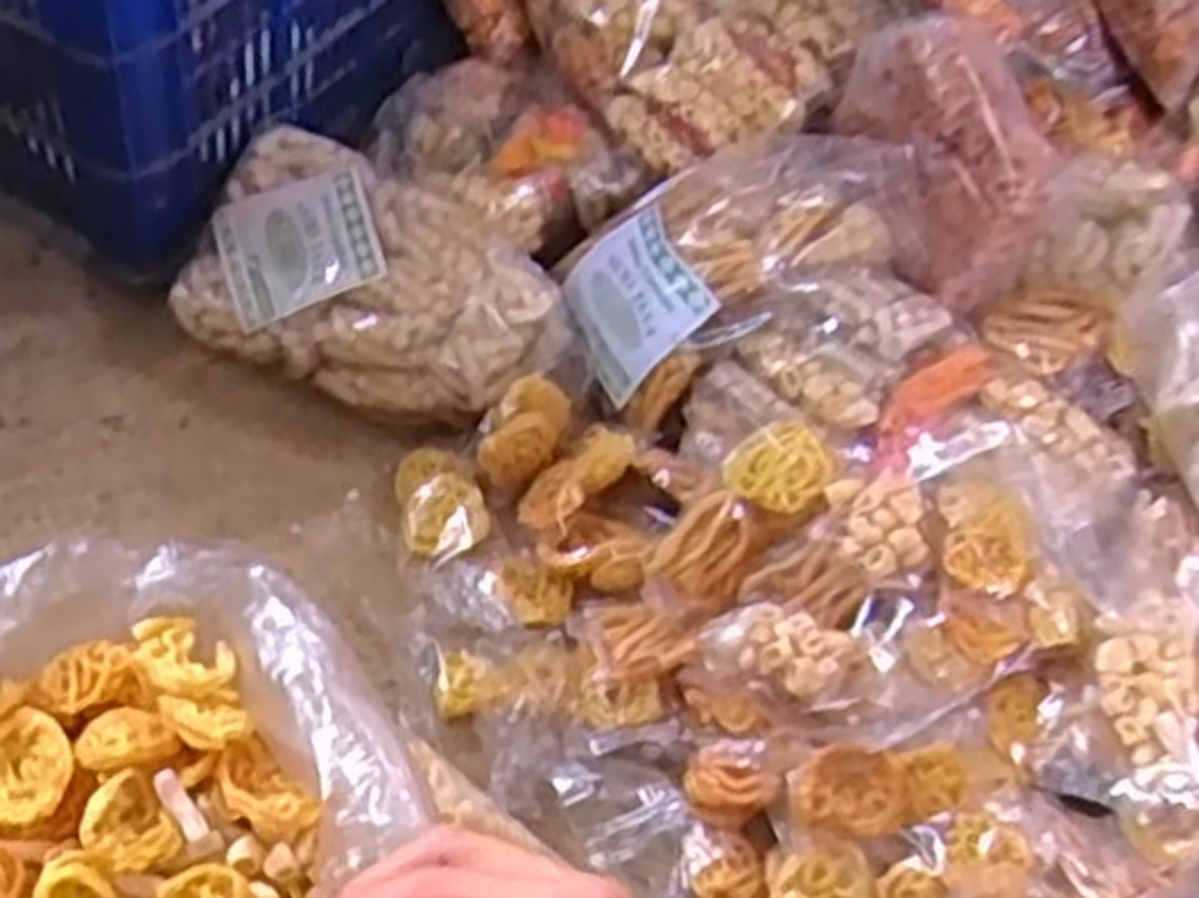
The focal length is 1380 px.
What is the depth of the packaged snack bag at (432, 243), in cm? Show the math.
Opposite edges: (212, 217), (557, 359)
True size ≈ 24.6 cm
Size in pixels = √((557 - 212)² + (359 - 217)²) = 373 px
Depth = focal length · true size / size in pixels = 1380 · 24.6 / 373 = 91.0 cm
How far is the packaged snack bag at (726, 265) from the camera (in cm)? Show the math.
Opposite edges: (578, 334), (908, 161)
True size ≈ 23.2 cm
Size in pixels = √((908 - 578)² + (334 - 161)²) = 373 px
Depth = focal length · true size / size in pixels = 1380 · 23.2 / 373 = 85.8 cm
